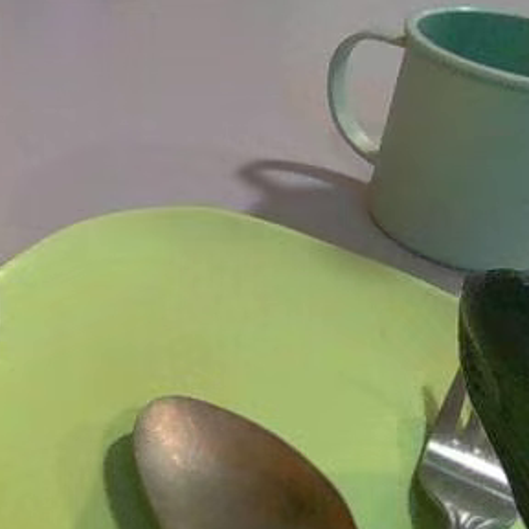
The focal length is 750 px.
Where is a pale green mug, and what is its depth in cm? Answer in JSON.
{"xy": [506, 103], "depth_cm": 25.2}
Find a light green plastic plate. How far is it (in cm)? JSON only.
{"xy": [225, 307], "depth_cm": 24.3}
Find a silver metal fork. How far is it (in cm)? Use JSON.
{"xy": [461, 476], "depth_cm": 19.2}
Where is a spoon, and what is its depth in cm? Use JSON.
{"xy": [261, 526], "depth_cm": 17.2}
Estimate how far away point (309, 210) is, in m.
0.322
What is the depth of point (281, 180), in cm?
34.1
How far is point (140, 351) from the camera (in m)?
0.223
